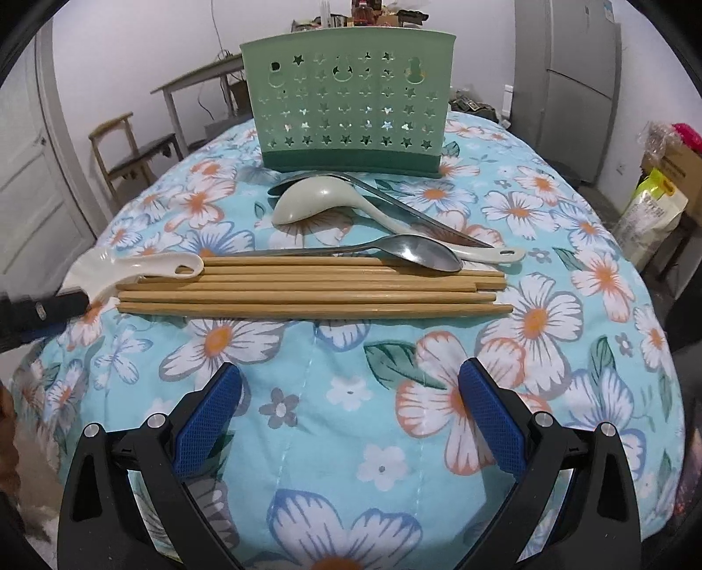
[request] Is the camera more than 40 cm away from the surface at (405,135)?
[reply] no
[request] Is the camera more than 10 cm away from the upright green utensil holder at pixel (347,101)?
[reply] yes
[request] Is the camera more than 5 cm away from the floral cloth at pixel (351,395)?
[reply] yes
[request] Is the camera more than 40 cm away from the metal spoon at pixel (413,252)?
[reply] no
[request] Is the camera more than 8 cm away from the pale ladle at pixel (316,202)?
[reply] yes
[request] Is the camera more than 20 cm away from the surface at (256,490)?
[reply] no
